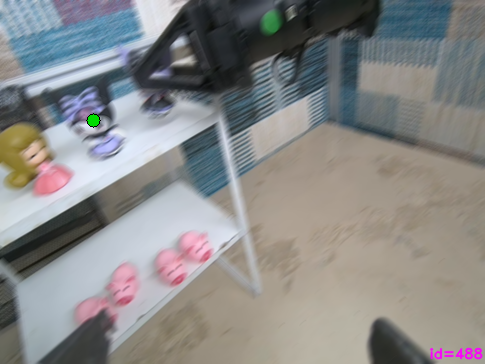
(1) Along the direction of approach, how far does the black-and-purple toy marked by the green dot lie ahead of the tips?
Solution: 16.9 centimeters
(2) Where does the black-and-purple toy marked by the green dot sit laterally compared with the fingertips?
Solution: 12.4 centimeters to the left
